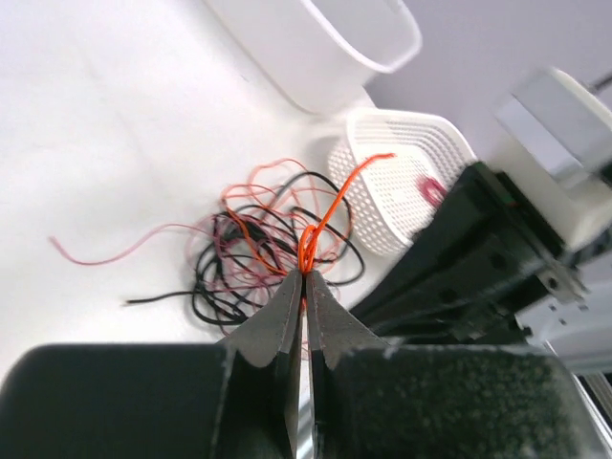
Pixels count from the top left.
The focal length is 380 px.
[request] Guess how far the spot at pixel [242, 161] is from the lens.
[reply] Estimated at 50.8cm.
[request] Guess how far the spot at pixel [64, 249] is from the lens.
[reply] Estimated at 34.5cm.
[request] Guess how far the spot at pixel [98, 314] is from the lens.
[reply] Estimated at 33.9cm.
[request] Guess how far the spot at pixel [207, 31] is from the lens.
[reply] Estimated at 56.9cm.
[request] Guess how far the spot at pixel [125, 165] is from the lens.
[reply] Estimated at 41.0cm.
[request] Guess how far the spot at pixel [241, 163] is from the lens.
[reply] Estimated at 50.6cm.
